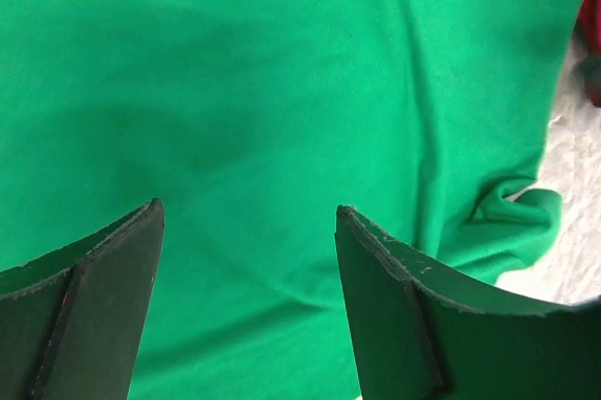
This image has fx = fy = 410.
the green cloth at pixel (x=256, y=69) depth from viewpoint = 8.3 in
